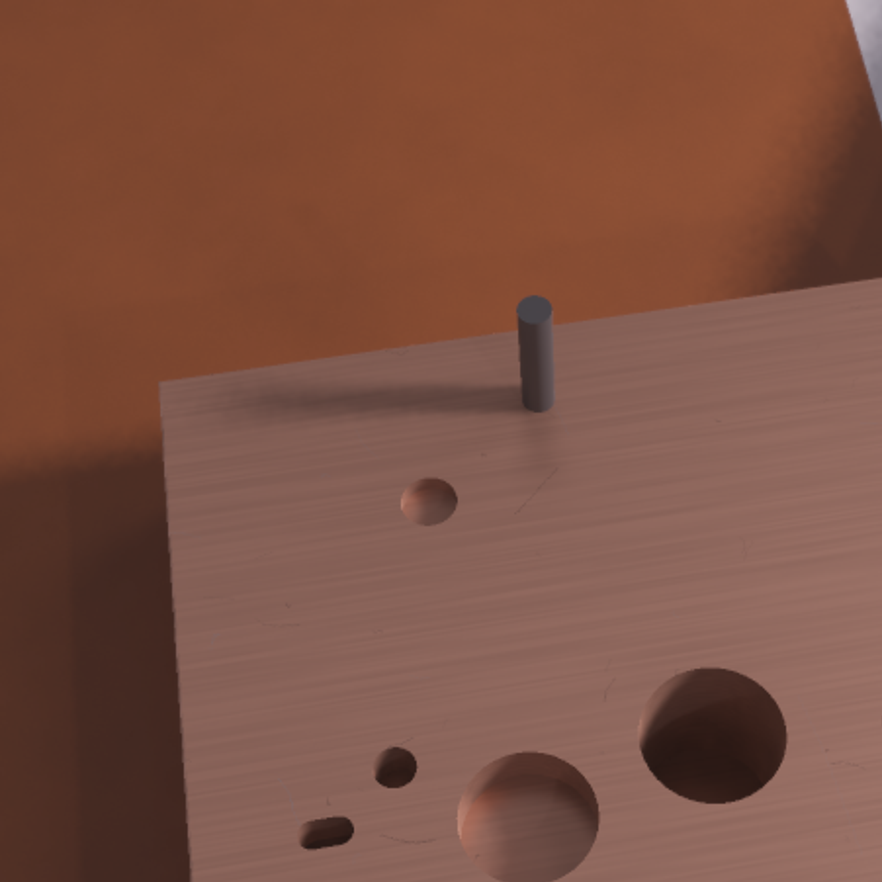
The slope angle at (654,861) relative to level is 0 deg.
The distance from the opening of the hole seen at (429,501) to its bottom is 4mm.
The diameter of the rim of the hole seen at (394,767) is 8mm.
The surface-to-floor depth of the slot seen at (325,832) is 9mm.
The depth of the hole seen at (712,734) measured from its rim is 37mm.
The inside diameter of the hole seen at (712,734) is 27mm.
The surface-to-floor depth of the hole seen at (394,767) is 10mm.
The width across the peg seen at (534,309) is 7mm.
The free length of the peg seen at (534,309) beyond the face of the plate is 30mm.
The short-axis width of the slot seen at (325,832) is 6mm.
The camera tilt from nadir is 34 deg.
